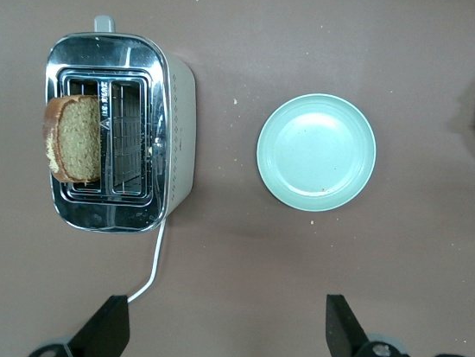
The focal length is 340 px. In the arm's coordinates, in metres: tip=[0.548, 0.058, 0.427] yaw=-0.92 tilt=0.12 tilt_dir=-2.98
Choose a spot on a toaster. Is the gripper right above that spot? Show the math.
Toaster: pixel (144, 88)
Where the gripper would land: (257, 164)
Error right in the image: about -0.127 m
Error up in the image: about 0.118 m
Image right, in the arm's axes = (cos(yaw), sin(yaw)) = (cos(-0.92), sin(-0.92)) = (0.606, -0.796)
Image up, in the arm's axes = (-sin(yaw), cos(yaw)) = (0.796, 0.606)
Move = error right * image right + error up * image up = -0.127 * (0.606, -0.796) + 0.118 * (0.796, 0.606) = (0.017, 0.173) m
Goal = tip + move = (0.548, 0.058) + (0.017, 0.173) = (0.565, 0.231) m
Distance to move = sqrt(0.017^2 + 0.173^2) = 0.174 m
Lined up (within 0.02 m)? 0.174 >= 0.02, so no
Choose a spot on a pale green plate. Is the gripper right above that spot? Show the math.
Pale green plate: pixel (317, 141)
Where the gripper would land: (257, 164)
Error right in the image: about 0.101 m
Error up in the image: about 0.036 m
Image right, in the arm's axes = (cos(yaw), sin(yaw)) = (cos(-0.92), sin(-0.92)) = (0.606, -0.796)
Image up, in the arm's axes = (-sin(yaw), cos(yaw)) = (0.796, 0.606)
Move = error right * image right + error up * image up = 0.101 * (0.606, -0.796) + 0.036 * (0.796, 0.606) = (0.090, -0.059) m
Goal = tip + move = (0.548, 0.058) + (0.090, -0.059) = (0.638, -0.001) m
Distance to move = sqrt(0.090^2 + (-0.059)^2) = 0.108 m
Lined up (within 0.02 m)? 0.108 >= 0.02, so no
